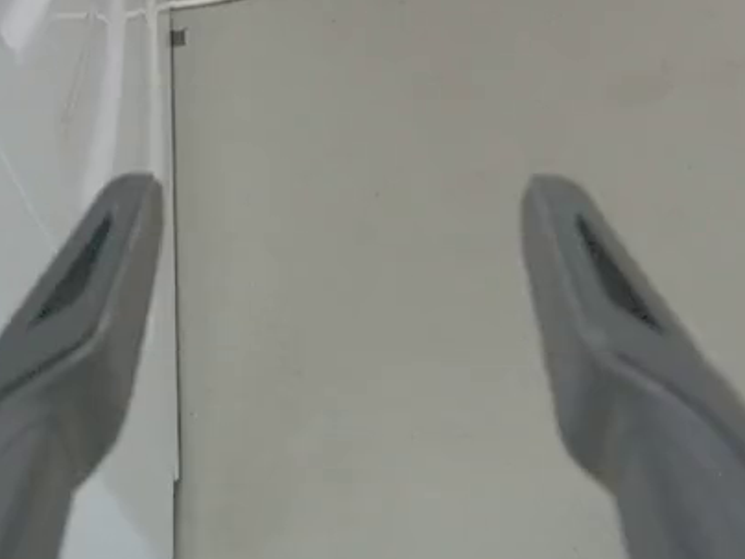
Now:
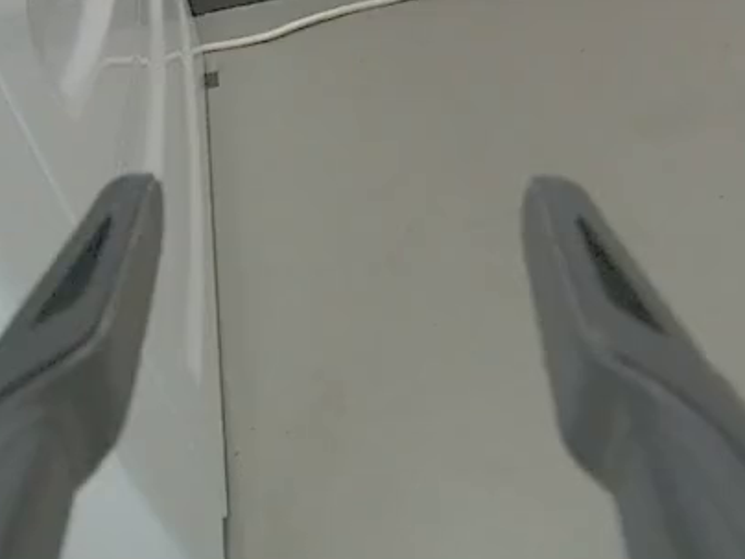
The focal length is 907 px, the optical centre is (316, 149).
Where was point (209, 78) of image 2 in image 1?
[174, 36]
